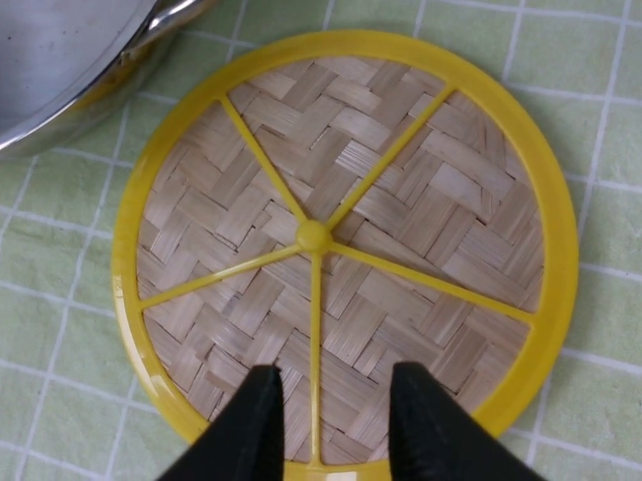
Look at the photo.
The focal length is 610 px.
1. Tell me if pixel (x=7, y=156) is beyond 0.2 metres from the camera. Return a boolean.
true
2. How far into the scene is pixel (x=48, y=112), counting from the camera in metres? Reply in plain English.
Maybe 0.267 metres.
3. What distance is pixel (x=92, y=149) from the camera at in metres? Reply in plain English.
Roughly 0.339 metres.
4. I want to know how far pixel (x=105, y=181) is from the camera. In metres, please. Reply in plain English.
I'd estimate 0.335 metres.
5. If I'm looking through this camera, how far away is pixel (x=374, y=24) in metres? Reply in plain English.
0.322 metres, roughly.
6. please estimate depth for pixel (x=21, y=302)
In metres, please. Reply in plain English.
Looks like 0.331 metres.
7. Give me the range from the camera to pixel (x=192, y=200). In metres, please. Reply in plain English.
Around 0.299 metres.
